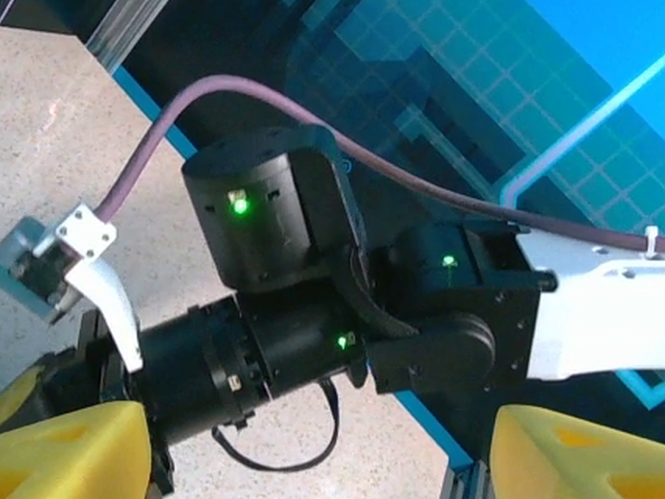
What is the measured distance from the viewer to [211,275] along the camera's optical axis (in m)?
0.625

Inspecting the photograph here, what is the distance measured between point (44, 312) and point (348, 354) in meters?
0.137

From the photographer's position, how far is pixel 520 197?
69.8cm

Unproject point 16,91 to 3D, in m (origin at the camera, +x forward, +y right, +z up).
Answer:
(0.588, -0.318, 0.159)

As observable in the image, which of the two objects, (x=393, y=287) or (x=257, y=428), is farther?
(x=257, y=428)

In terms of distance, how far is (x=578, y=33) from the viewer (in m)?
0.639

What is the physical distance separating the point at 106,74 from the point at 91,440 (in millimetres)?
762

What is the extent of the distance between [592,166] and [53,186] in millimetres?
554

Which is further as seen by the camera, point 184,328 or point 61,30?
point 61,30

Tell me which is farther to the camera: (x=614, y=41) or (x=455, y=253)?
(x=614, y=41)

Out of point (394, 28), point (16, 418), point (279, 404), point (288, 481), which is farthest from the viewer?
point (394, 28)

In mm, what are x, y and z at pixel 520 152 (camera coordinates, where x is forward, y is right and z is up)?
(687, 213, 110)

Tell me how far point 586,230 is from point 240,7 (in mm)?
586

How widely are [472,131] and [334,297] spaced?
0.466m

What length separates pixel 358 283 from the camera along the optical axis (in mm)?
270

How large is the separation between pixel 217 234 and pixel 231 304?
0.146ft

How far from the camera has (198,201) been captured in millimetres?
261

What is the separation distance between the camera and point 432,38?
0.687 m

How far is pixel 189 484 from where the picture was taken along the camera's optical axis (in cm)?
43.4

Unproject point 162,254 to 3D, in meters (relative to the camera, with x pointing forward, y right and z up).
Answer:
(0.588, -0.166, -0.005)

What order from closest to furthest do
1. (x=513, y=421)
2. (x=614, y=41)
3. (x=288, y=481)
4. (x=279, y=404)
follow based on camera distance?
(x=513, y=421) → (x=288, y=481) → (x=279, y=404) → (x=614, y=41)

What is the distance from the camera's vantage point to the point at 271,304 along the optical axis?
28.8 centimetres

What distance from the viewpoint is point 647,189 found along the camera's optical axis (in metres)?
0.655
